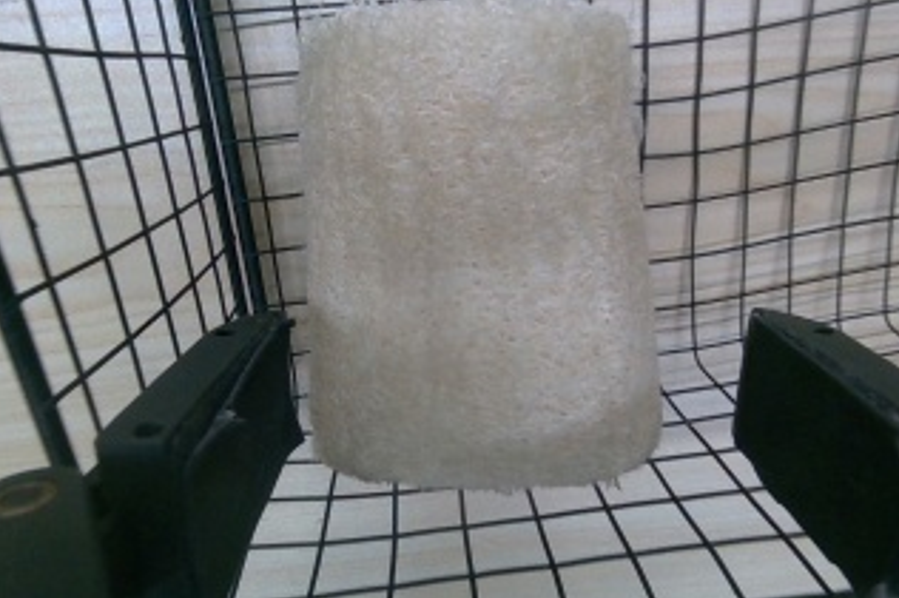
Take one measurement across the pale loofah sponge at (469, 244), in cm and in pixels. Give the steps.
Physical span ≈ 5.1 cm
Edges: (309, 252), (641, 236)
Apparent span = √((641 - 309)² + (252 - 236)²) = 332 px
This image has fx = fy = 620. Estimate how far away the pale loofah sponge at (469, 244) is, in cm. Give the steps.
Distance = focal length · physical span / apparent span = 620 · 5.1 / 332 = 9.5 cm
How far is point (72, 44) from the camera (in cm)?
13.2
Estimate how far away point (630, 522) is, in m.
0.185
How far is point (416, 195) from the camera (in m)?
0.087
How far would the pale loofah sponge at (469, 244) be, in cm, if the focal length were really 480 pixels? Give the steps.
Distance = focal length · physical span / apparent span = 480 · 5.1 / 332 = 7.4 cm
